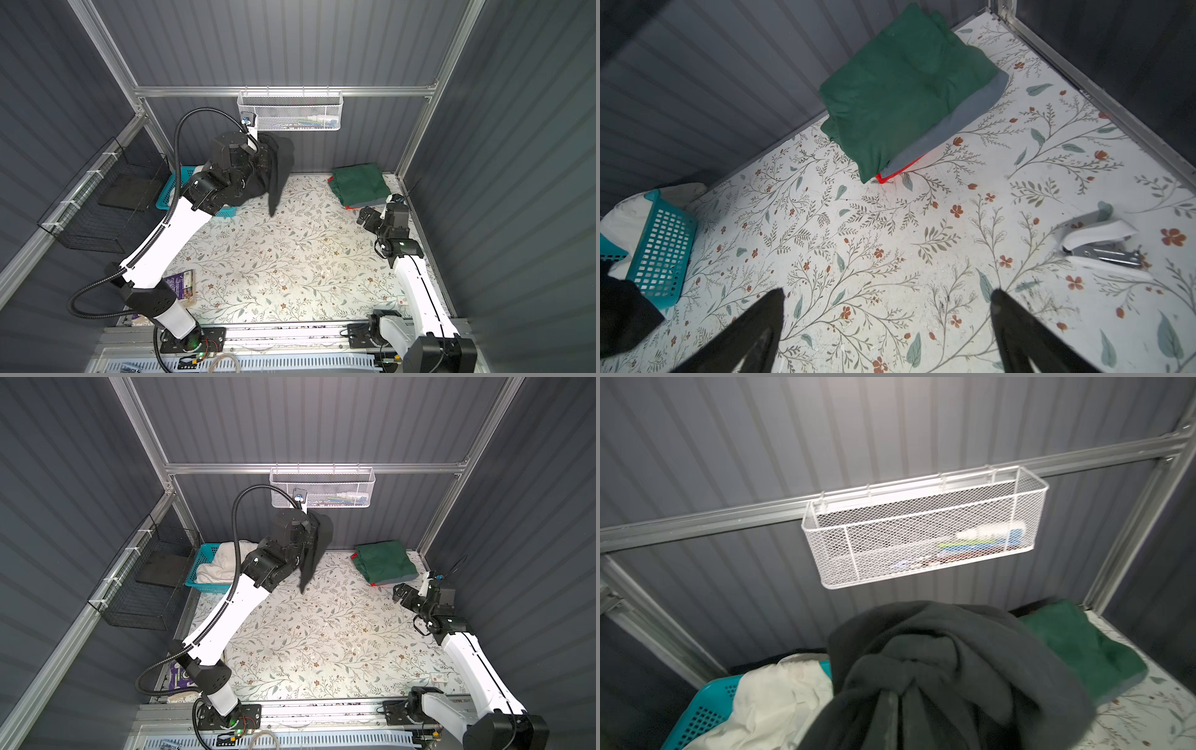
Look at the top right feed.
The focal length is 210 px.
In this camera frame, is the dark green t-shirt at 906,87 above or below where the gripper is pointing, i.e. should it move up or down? up
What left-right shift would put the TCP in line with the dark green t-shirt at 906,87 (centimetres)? right 2.9
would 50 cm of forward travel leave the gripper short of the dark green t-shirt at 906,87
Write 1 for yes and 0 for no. 0
